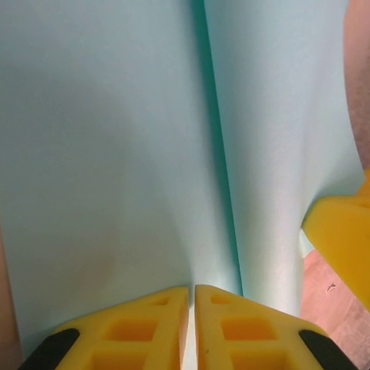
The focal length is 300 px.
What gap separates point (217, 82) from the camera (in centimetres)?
7.1

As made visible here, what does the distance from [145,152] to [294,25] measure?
1.62 inches

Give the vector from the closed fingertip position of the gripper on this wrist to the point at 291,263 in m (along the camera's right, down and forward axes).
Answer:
(0.033, -0.010, 0.003)

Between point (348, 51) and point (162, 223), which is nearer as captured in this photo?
point (162, 223)

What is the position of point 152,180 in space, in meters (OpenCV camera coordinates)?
(-0.007, -0.001, 0.069)

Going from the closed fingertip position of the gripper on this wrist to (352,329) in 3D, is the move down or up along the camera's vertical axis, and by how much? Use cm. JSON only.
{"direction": "down", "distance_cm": 9.6}

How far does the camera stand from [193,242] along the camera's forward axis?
85 mm

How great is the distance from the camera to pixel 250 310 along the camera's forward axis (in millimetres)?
72

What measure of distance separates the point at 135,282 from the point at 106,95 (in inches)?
1.80

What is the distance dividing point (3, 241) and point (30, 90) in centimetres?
2.7

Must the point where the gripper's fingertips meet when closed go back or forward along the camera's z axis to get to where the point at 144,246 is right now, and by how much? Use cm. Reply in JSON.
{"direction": "back", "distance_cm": 2.0}

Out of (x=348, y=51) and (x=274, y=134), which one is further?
(x=348, y=51)

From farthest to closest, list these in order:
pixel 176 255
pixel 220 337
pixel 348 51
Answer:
pixel 348 51 > pixel 176 255 > pixel 220 337

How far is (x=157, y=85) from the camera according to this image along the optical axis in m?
0.061

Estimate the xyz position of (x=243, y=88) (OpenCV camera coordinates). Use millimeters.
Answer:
(13, -22, 68)

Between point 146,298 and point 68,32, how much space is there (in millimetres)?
63

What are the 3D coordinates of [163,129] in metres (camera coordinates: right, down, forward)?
(-0.005, -0.012, 0.066)

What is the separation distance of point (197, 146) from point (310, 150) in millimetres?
34

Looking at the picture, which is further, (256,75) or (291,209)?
(291,209)

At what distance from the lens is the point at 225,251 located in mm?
96

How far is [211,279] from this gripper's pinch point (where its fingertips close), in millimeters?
10

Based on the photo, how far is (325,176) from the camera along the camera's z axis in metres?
0.093

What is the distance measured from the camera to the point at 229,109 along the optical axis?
7.2 cm

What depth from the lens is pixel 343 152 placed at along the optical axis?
9.4cm

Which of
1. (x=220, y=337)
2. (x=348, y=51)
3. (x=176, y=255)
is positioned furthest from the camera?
(x=348, y=51)

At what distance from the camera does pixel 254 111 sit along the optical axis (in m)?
0.070

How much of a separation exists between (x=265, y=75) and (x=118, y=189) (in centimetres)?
4.0
